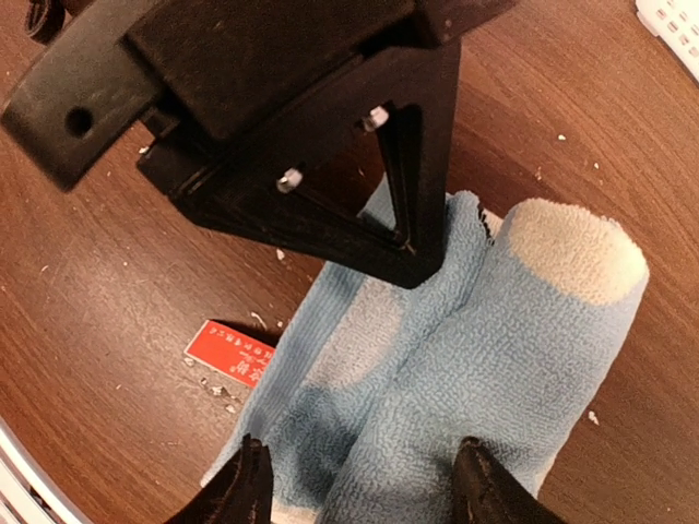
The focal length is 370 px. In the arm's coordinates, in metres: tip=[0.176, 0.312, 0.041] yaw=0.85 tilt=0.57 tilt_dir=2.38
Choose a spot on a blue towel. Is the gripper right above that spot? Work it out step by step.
Blue towel: at (496, 354)
Spot straight below the gripper: (360, 455)
Error right in the picture ≈ 0.037 m
Error up in the picture ≈ 0.028 m
Picture right, in the arm's axes = (cos(yaw), sin(yaw)) = (cos(0.85), sin(0.85)) = (0.660, 0.751)
Picture up, in the arm's axes = (-sin(yaw), cos(yaw)) = (-0.751, 0.660)
Move = error right · picture right + error up · picture up = 0.037 · (0.660, 0.751) + 0.028 · (-0.751, 0.660) = (0.003, 0.046) m
New position = tip + move = (0.176, 0.312) + (0.003, 0.046) = (0.179, 0.358) m
Distance to move = √(0.003² + 0.046²) = 0.046 m
Lined up (within 0.02 m)? 0.046 ≥ 0.02, so no
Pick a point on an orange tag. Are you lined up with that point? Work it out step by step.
Orange tag: at (222, 348)
Spot straight below the gripper: (360, 455)
Error right in the picture ≈ -0.049 m
Error up in the picture ≈ 0.028 m
Picture right, in the arm's axes = (cos(yaw), sin(yaw)) = (cos(0.85), sin(0.85)) = (0.660, 0.751)
Picture up, in the arm's axes = (-sin(yaw), cos(yaw)) = (-0.751, 0.660)
Move = error right · picture right + error up · picture up = -0.049 · (0.660, 0.751) + 0.028 · (-0.751, 0.660) = (-0.053, -0.018) m
New position = tip + move = (0.176, 0.312) + (-0.053, -0.018) = (0.123, 0.294) m
Distance to move = √((-0.053)² + (-0.018)²) = 0.056 m
Lined up (within 0.02 m)? 0.056 ≥ 0.02, so no
